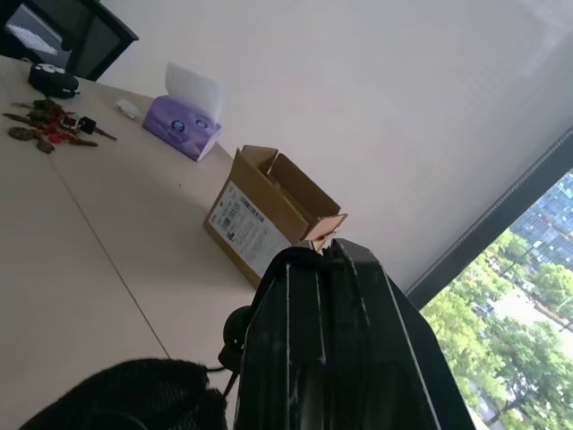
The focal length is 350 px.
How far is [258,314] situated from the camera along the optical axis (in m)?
0.068

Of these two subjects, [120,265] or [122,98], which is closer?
[120,265]

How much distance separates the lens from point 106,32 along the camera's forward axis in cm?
85.8

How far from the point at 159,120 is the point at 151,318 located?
0.396 meters

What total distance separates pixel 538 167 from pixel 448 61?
0.351 metres

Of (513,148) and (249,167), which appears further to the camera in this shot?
(513,148)

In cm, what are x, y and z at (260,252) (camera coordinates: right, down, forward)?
(-2.6, 4.5, 44.0)

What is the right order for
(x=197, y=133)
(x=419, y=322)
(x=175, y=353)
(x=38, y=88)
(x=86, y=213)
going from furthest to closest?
1. (x=197, y=133)
2. (x=38, y=88)
3. (x=86, y=213)
4. (x=175, y=353)
5. (x=419, y=322)

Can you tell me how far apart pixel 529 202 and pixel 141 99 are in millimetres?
929

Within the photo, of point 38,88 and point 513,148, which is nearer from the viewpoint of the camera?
point 38,88

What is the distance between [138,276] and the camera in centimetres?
33.8

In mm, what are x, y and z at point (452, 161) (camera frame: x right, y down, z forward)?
(393, -125, 812)

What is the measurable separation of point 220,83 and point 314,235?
36.1cm

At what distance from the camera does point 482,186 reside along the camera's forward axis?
0.821 metres

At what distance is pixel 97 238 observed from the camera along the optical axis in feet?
1.134

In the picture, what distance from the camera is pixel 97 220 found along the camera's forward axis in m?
0.363

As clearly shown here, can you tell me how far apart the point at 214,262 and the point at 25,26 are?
90.5cm

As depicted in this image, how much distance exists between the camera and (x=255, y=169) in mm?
422

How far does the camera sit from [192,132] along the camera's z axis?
60.6 cm

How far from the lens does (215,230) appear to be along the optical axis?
0.466 meters

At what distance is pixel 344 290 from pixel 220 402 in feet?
0.115

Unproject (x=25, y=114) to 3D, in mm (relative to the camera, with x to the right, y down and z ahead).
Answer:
(-322, -128, 438)

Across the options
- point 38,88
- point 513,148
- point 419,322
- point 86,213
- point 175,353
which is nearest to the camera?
point 419,322
